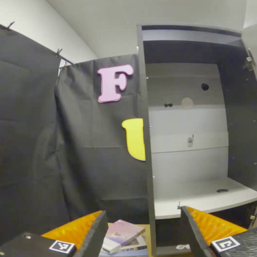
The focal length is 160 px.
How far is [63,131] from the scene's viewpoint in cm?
109.1

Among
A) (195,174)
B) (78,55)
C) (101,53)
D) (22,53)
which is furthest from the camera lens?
(101,53)

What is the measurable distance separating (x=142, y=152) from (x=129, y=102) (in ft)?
1.345

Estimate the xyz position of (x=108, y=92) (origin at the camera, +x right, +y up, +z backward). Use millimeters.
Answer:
(-153, 309, -1144)

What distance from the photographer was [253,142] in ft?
1.389

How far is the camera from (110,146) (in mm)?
1057

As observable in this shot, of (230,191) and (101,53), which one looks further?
(101,53)

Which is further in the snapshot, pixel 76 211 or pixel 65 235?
pixel 76 211

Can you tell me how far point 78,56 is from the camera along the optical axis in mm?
2150

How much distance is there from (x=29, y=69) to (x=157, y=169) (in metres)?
1.089

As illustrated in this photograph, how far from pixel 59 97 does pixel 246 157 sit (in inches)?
49.42

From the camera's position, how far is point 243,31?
0.339 m

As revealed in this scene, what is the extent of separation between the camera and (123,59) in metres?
1.172

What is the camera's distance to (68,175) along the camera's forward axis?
1.036 metres

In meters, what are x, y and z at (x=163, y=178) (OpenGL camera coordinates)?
(0.153, -0.255, -0.658)

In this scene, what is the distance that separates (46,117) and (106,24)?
202.0cm

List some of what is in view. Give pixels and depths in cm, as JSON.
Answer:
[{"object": "cabinet", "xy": [198, 146], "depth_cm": 64.6}]

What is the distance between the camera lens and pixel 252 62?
353 mm
